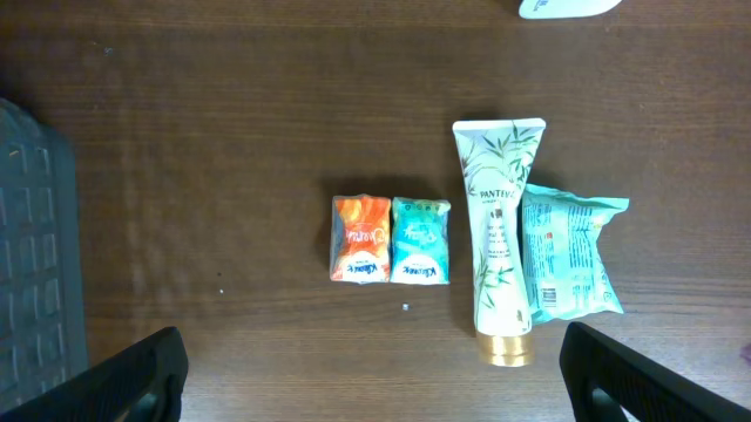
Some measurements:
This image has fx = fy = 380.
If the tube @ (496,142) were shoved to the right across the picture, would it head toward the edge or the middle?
the edge
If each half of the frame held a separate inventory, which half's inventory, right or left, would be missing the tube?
left
